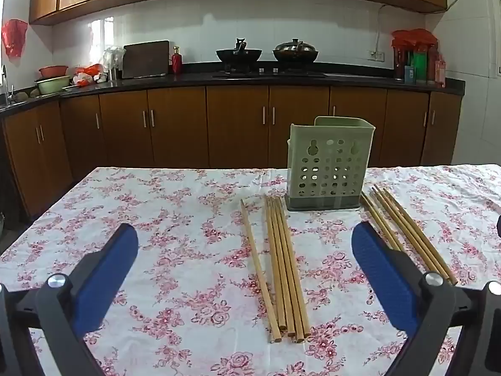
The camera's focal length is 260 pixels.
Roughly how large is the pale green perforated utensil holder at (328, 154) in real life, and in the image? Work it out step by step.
Real size ≈ 15.7 cm
Opposite edges: (328, 209), (332, 116)
Apparent size = sqrt((332 - 328)^2 + (209 - 116)^2) = 93 px
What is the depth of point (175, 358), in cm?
17.2
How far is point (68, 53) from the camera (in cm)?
197.4
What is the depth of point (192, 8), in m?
1.870
